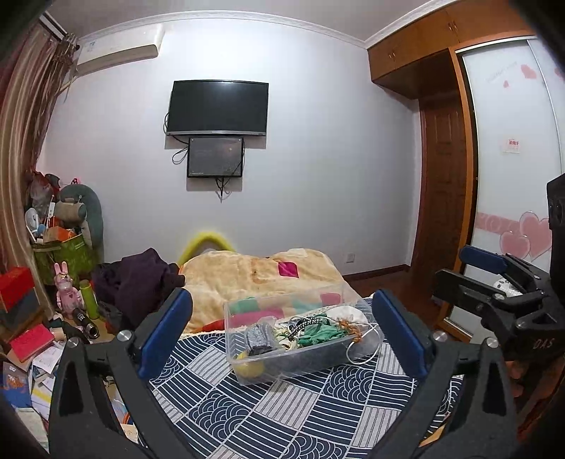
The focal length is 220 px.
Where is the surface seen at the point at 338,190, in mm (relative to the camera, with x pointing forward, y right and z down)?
(1787, 475, -328)

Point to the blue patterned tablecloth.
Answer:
(283, 417)

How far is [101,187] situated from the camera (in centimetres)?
119.0

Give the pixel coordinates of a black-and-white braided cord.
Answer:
(305,323)

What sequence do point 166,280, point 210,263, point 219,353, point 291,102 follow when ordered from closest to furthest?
point 219,353, point 166,280, point 210,263, point 291,102

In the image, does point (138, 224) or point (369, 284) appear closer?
point (138, 224)

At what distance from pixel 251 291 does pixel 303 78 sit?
1671 mm

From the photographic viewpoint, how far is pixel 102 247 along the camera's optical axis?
4.185 feet

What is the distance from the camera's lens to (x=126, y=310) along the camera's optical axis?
1.746 feet

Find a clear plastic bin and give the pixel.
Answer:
[318, 364]

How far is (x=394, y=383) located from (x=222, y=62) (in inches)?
77.24

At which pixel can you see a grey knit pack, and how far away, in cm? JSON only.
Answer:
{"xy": [260, 337], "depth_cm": 29.0}

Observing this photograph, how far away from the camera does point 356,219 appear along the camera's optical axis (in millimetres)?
1906

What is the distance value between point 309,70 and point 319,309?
1.855m

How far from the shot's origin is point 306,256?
0.992 m

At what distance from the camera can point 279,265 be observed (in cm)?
88.8

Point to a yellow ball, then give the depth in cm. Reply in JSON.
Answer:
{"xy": [249, 369], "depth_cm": 25.6}

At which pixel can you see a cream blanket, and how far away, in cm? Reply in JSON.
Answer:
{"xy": [258, 272], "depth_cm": 83.9}

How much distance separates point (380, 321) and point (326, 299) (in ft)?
1.144

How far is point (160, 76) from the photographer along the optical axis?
115.4 centimetres

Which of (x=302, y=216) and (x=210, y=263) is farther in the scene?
(x=302, y=216)

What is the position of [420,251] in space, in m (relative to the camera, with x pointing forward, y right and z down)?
(2.059, 1.533, 0.258)

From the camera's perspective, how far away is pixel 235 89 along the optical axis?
1308 millimetres
